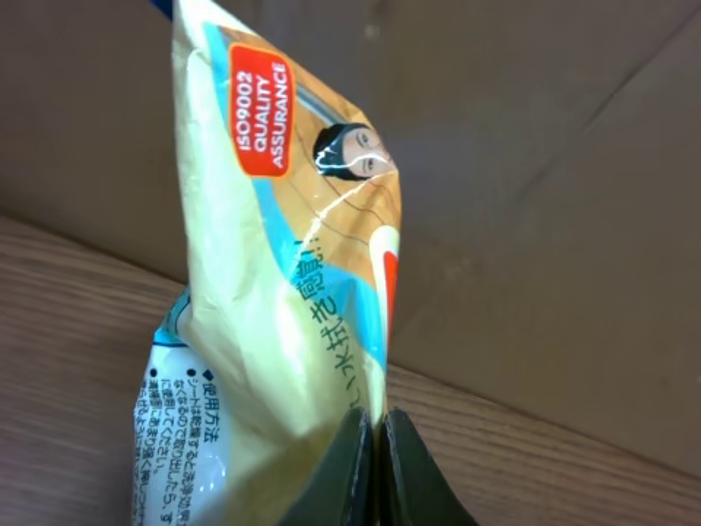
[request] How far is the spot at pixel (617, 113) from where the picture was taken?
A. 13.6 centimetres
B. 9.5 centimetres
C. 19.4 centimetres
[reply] C
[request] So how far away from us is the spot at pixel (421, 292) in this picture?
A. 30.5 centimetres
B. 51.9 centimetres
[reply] A
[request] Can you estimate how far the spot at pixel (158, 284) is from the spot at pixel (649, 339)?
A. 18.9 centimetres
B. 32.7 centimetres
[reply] B
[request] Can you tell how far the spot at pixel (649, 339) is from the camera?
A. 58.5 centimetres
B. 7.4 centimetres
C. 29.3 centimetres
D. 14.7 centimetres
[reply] C
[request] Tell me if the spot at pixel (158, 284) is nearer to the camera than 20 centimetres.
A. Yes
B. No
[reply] B
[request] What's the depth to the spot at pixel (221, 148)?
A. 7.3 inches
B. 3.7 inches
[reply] B
